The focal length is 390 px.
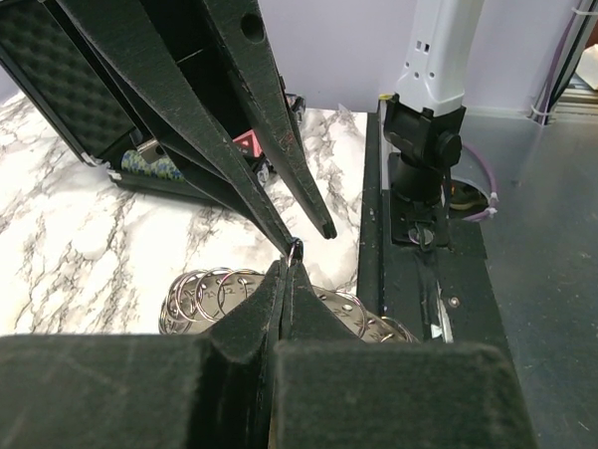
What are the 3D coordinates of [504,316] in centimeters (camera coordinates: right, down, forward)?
(21.6, 9.6, 40.3)

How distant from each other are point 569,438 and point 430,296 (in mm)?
167

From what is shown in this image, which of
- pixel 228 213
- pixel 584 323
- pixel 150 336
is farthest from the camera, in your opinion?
pixel 228 213

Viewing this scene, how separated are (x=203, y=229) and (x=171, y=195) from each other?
0.288ft

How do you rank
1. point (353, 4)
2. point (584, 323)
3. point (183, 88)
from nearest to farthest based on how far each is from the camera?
point (183, 88)
point (584, 323)
point (353, 4)

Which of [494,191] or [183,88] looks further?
[494,191]

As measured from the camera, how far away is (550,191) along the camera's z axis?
556 mm

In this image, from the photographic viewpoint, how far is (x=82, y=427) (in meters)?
0.03

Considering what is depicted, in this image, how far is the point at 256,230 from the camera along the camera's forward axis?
0.50 metres

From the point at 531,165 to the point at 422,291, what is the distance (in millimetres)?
334

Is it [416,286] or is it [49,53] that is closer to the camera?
[416,286]

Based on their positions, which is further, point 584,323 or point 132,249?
point 132,249

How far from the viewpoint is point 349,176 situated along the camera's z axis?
0.59 metres

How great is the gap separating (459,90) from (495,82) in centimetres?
36.4

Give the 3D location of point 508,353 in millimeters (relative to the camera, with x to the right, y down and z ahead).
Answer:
(203, 125, 371)

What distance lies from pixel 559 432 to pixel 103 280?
0.47 m

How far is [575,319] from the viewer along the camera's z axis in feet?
1.31

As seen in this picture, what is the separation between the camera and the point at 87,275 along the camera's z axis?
44.4 cm

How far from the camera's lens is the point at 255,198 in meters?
0.14

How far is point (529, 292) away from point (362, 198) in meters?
0.24

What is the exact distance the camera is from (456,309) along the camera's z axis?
0.41 meters

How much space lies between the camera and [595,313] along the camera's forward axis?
406 millimetres

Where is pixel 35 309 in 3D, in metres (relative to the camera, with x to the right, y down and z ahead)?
(-0.277, 0.089, 0.410)
